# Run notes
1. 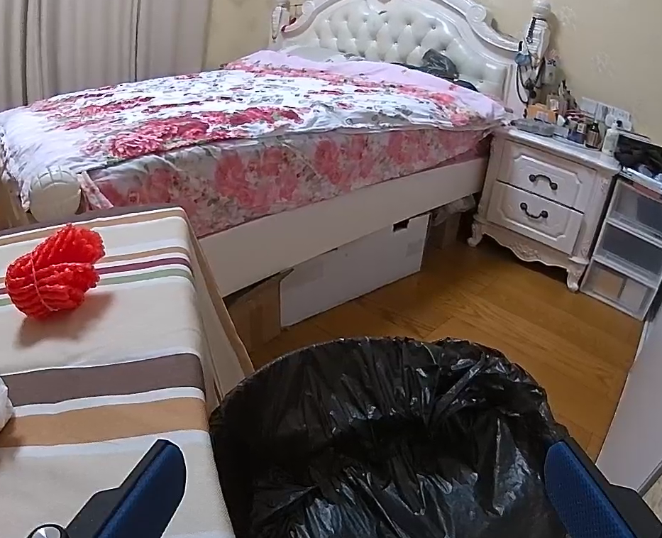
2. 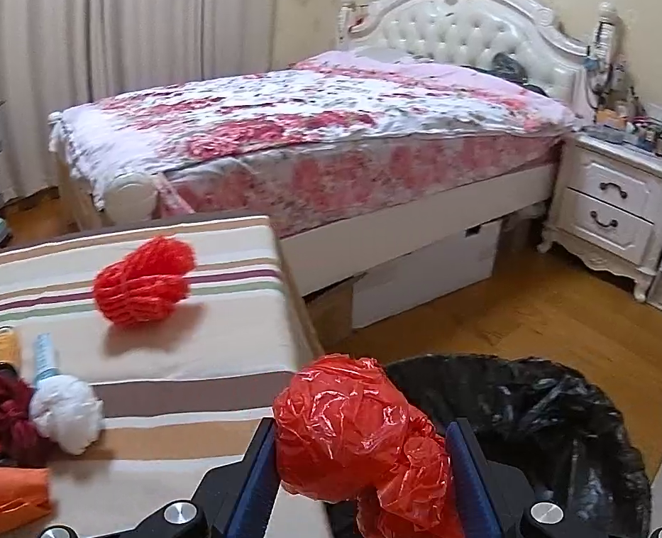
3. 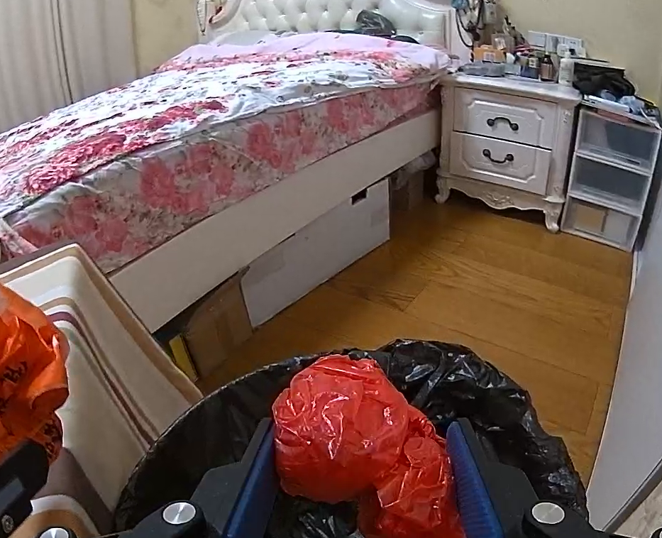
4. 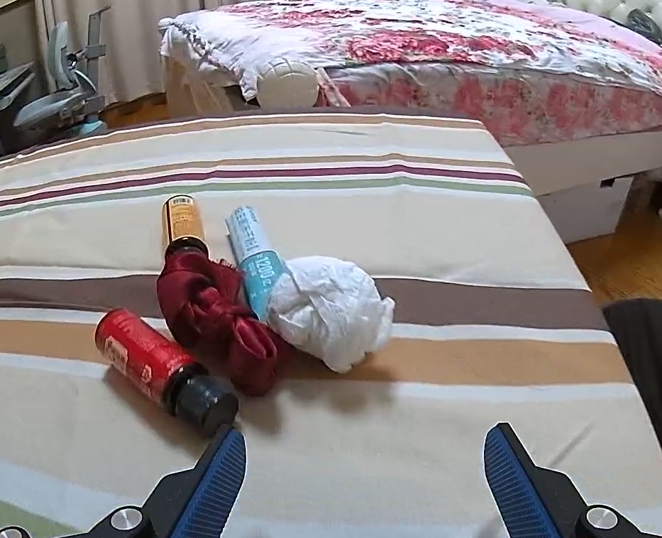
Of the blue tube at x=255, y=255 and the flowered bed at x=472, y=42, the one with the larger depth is the flowered bed.
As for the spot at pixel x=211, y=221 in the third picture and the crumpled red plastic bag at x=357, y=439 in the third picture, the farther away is the spot at pixel x=211, y=221 in the third picture.
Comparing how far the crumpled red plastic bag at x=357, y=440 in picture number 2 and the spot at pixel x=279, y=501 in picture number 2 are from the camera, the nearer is the crumpled red plastic bag at x=357, y=440 in picture number 2.
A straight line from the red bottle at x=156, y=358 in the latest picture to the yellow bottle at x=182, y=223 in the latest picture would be 9 cm long.
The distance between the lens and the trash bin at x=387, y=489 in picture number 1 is 34 cm.
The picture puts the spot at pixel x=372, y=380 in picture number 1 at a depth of 37 cm.
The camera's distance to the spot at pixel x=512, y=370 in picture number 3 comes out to 101 cm.
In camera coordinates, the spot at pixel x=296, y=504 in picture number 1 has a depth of 34 cm.
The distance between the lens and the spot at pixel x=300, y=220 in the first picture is 110 cm.
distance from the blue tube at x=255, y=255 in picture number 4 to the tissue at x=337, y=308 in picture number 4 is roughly 7 cm
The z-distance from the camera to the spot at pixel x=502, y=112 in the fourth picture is 84 cm.
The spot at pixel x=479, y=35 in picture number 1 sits 188 cm from the camera.
